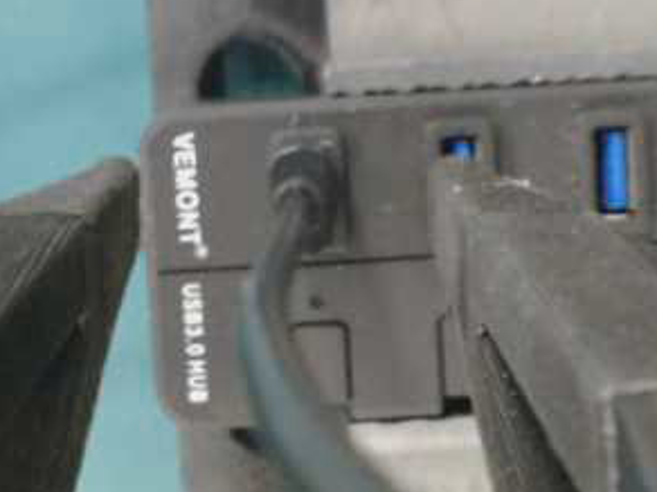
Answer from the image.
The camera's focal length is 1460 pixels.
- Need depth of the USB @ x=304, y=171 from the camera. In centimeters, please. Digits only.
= 19.3
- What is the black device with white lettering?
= It is a Vemont USB 3.0 hub.
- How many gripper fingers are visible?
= Two gripper fingers are visible.
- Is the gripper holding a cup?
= No, there is no cup in the gripper.
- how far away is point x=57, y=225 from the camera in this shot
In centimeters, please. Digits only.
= 12.7
